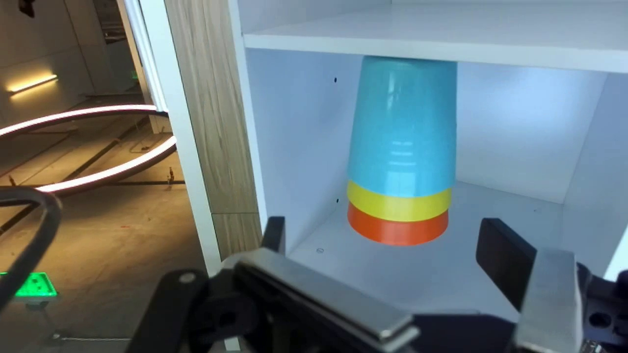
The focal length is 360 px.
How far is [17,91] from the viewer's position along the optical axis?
4.995 m

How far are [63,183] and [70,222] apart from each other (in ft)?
2.424

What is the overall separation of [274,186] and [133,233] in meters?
3.955

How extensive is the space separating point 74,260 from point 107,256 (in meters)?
0.296

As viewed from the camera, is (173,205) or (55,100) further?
(55,100)

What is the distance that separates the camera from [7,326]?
2.788 metres

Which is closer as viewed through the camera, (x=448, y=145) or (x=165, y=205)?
(x=448, y=145)

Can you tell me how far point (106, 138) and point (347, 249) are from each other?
237.63 inches

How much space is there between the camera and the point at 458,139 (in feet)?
1.578

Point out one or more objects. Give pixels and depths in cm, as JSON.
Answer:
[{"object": "top shelf", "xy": [441, 49], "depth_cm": 18.7}]

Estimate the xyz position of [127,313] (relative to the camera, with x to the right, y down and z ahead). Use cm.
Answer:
(-149.7, 107.4, 286.2)

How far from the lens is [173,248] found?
11.611ft

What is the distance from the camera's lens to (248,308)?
10.6 centimetres

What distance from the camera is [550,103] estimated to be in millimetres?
407

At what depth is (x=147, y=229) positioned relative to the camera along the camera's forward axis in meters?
3.808

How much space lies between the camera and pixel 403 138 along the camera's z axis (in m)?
0.221

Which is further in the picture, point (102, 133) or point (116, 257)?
point (102, 133)

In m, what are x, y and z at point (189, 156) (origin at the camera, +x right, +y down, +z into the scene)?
(-0.651, -0.113, 1.846)
